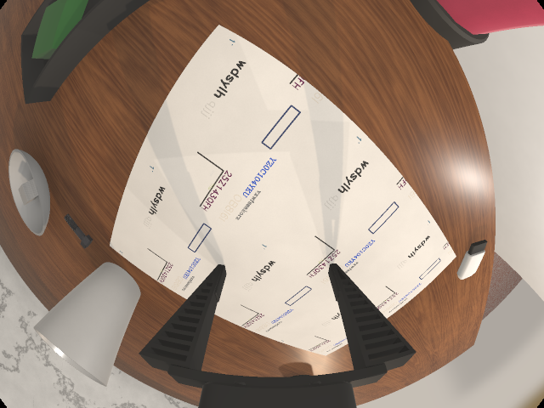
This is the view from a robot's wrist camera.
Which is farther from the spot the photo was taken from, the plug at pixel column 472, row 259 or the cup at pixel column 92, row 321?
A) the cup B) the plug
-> B
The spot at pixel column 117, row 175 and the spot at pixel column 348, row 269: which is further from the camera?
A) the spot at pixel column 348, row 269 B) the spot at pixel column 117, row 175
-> A
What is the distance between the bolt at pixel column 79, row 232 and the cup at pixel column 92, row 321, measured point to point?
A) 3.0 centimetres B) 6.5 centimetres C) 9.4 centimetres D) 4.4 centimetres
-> C
